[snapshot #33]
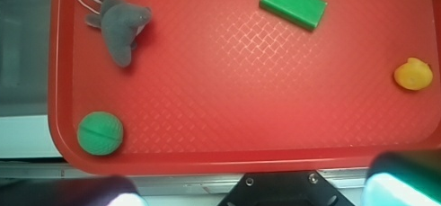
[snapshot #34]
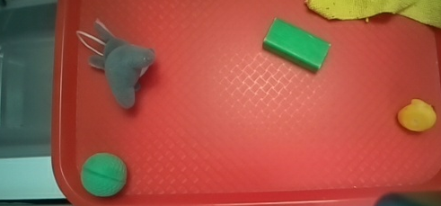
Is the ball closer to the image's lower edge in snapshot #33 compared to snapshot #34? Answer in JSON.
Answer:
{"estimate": "no"}
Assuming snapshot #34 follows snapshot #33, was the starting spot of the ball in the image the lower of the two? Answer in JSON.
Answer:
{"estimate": "no"}
